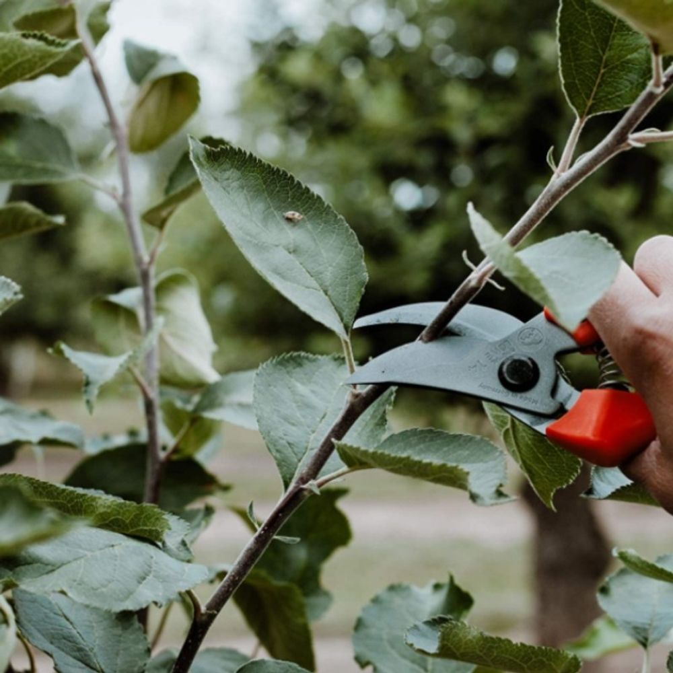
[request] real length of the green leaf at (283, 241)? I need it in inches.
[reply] 3.3
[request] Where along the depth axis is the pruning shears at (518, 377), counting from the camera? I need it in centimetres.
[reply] 52.3
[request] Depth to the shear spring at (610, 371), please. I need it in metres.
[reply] 0.531
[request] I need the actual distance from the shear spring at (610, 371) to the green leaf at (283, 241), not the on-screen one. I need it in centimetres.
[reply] 13.7
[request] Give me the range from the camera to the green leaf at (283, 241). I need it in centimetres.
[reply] 49.7
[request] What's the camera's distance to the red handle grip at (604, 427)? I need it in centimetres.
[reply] 50.0
